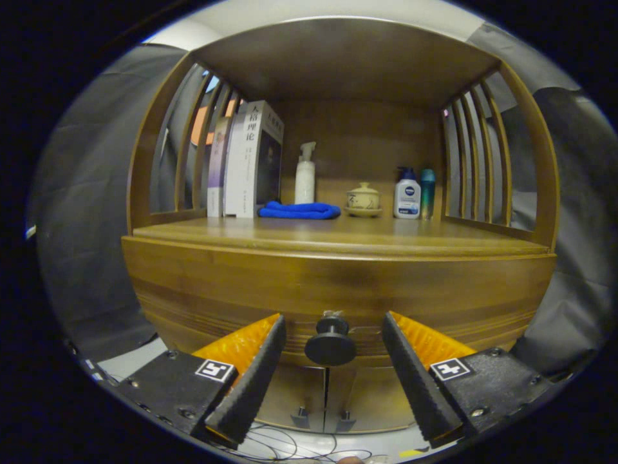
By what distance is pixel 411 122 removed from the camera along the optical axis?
424mm

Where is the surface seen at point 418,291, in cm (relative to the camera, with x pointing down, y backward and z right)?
(5.5, -14.1, 8.5)

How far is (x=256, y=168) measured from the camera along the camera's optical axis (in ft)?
1.18

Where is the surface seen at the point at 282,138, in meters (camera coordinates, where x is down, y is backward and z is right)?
(-0.268, -0.473, -0.075)

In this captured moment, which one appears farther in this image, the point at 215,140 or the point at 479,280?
the point at 215,140

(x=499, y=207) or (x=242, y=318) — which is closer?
(x=242, y=318)

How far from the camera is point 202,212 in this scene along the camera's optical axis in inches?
14.52

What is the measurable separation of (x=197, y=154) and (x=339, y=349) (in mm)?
402

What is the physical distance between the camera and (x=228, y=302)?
169 millimetres

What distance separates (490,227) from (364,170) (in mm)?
327

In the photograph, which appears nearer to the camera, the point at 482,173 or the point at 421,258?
the point at 421,258

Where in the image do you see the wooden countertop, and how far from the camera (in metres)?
(331, 240), 0.175 metres

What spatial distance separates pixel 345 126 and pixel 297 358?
547mm

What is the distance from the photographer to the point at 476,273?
130mm

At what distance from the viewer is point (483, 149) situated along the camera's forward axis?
242 mm

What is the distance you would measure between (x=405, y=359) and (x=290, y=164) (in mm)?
512

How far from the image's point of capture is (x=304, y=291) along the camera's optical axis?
0.510 feet

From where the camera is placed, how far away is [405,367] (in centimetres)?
7.5
